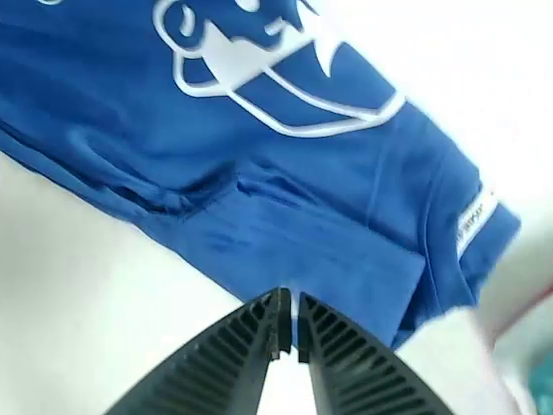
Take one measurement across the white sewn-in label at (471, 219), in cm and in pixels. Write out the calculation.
Real size: about 3.1 cm
Edges: (456, 241), (493, 191)
Size in pixels = sqrt((493 - 456)^2 + (241 - 191)^2) = 62 px
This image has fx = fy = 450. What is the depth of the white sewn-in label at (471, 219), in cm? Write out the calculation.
Depth = focal length * real size / size in pixels = 450 * 3.1 / 62 = 22.5 cm
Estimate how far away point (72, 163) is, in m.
0.207
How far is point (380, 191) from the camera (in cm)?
21.9
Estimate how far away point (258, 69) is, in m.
0.208
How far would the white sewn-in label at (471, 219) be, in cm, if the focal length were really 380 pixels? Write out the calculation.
Depth = focal length * real size / size in pixels = 380 * 3.1 / 62 = 19.0 cm
